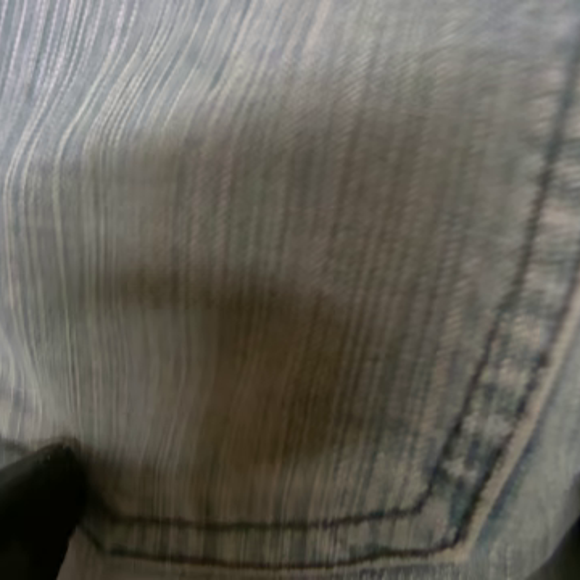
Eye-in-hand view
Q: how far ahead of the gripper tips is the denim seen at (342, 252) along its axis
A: Roughly 1.8 cm.
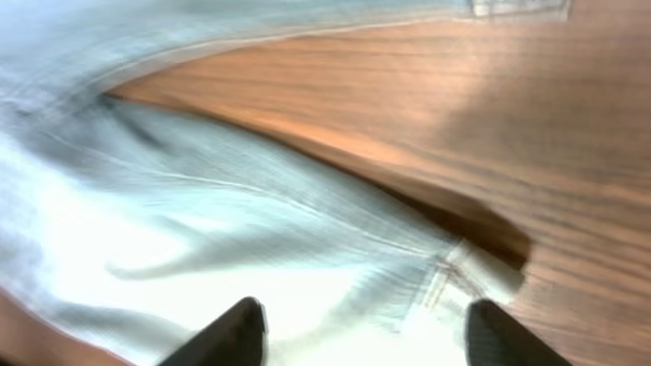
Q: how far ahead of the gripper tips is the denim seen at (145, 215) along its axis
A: Roughly 19.0 cm.
